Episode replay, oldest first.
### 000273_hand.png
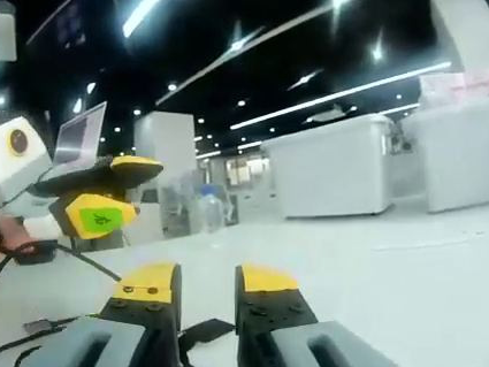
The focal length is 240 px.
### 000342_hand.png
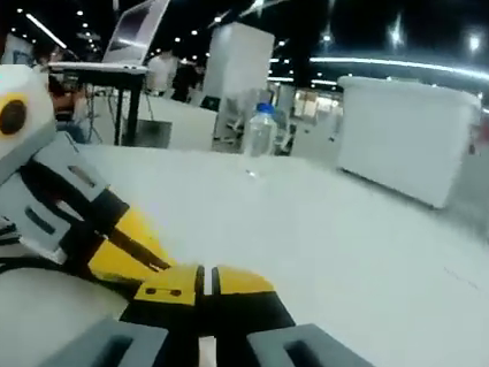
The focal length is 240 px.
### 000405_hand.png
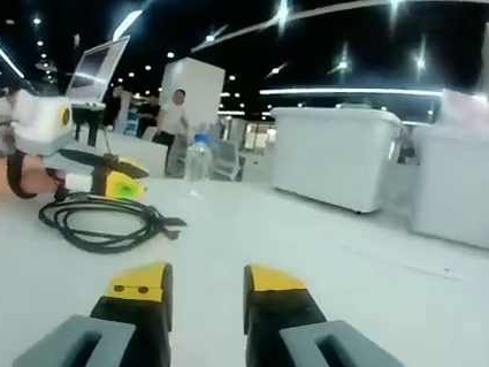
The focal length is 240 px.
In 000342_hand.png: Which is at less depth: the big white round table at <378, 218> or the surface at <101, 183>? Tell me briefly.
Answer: That would be the surface at <101, 183>.
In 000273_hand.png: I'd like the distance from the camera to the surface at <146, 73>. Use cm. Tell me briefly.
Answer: Roughly 361.0 centimetres from the viewpoint.
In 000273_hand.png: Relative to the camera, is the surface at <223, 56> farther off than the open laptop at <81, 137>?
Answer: Yes
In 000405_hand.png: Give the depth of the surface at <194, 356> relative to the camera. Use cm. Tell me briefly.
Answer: Close to 12.5 centimetres.
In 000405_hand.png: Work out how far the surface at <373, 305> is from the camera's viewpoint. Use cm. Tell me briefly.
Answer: That's 20.4 centimetres.
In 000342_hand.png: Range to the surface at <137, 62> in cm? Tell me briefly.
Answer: Its depth is about 52.9 centimetres.
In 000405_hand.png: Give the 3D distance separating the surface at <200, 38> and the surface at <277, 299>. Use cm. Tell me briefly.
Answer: ~468.8 centimetres
